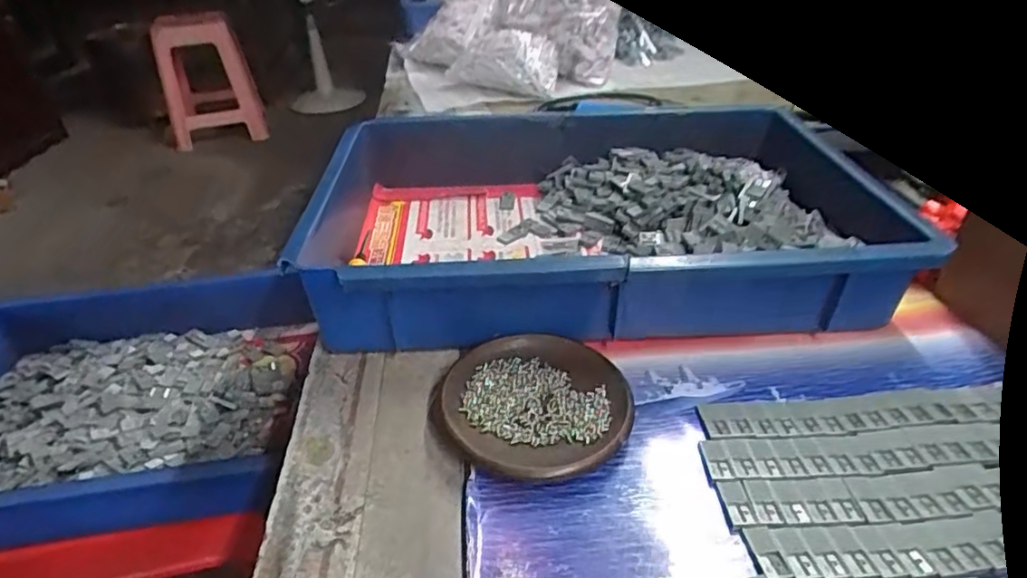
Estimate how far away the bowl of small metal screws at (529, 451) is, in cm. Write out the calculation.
Edge pixels: (437, 407), (634, 407)
Physical span ≈ 11.8 cm
Apparent span = 634 - 437 = 197 px
Focal length ≈ 610 px
Depth = focal length · physical span / apparent span = 610 · 11.8 / 197 = 36.5 cm
